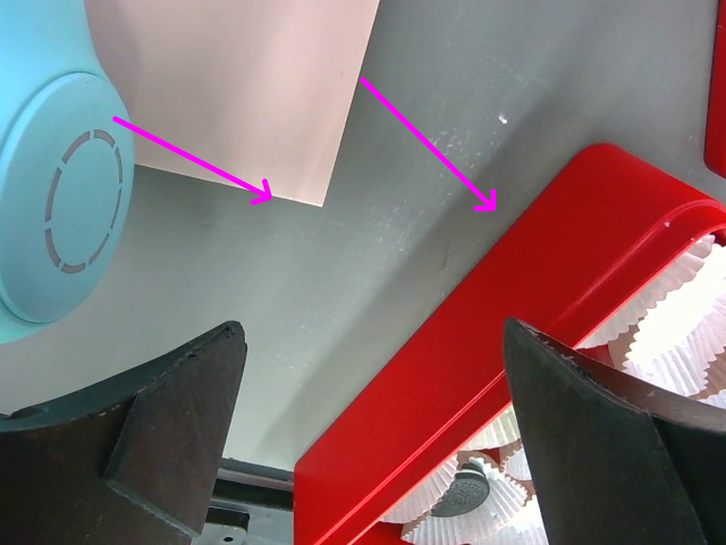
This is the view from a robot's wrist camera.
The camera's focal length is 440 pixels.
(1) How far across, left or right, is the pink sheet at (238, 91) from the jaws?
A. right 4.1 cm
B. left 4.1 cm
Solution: B. left 4.1 cm
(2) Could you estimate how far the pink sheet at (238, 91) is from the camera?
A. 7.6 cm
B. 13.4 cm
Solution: B. 13.4 cm
